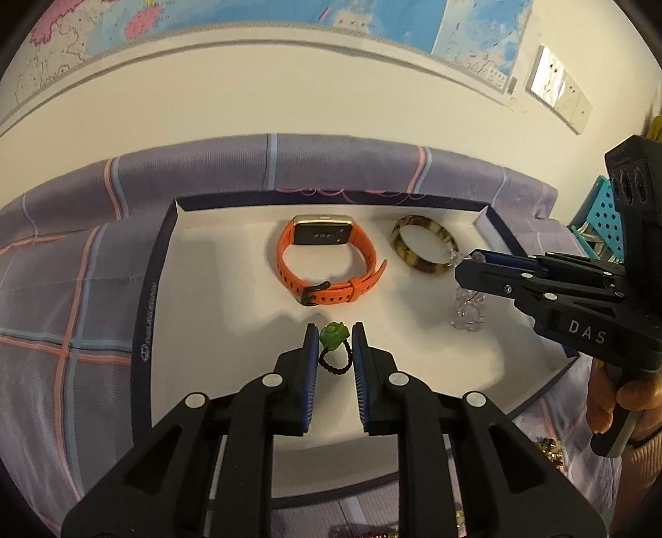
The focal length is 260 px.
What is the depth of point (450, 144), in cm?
27.4
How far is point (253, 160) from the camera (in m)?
0.211
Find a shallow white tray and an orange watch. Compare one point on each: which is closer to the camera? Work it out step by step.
Shallow white tray: pixel (226, 318), depth: about 13.8 cm
Orange watch: pixel (304, 228), depth: about 17.1 cm
Compare the depths: 13.8 < 17.1
Answer: shallow white tray
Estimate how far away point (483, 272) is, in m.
0.132
